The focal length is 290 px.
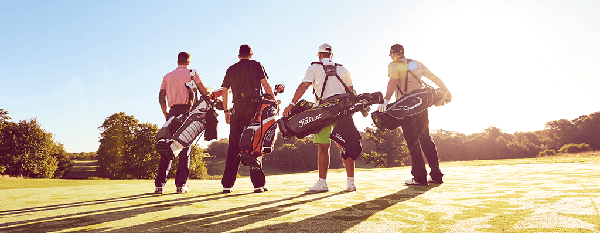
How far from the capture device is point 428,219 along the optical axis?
7.48 ft

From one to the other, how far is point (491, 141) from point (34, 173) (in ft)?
257

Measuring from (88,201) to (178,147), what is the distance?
137cm

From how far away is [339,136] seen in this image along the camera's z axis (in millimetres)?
4426

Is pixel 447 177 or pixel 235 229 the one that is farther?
pixel 447 177

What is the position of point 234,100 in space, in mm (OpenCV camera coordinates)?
(-1111, -267, 4965)

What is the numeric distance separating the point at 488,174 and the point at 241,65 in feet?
20.8

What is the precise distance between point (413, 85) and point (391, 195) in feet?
7.30

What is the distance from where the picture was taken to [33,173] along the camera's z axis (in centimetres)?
4216

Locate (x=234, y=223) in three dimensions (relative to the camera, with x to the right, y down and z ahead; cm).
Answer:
(-51, 83, 229)

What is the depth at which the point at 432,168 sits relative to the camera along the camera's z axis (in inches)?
203

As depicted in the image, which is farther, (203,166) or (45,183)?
(203,166)

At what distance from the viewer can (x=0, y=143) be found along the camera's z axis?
41.0 m

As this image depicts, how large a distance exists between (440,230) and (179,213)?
2284 mm

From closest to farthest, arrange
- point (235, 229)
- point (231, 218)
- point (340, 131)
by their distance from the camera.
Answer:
point (235, 229) → point (231, 218) → point (340, 131)

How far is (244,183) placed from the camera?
728 centimetres

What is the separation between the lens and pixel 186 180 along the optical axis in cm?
514

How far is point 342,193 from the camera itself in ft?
13.6

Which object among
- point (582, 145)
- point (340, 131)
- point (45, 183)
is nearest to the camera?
point (340, 131)

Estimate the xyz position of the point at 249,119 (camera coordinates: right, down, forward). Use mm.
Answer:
(-823, 48, 4840)

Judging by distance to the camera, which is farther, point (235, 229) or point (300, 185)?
point (300, 185)

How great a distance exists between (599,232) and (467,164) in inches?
565

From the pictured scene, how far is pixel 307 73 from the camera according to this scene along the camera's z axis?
468 centimetres
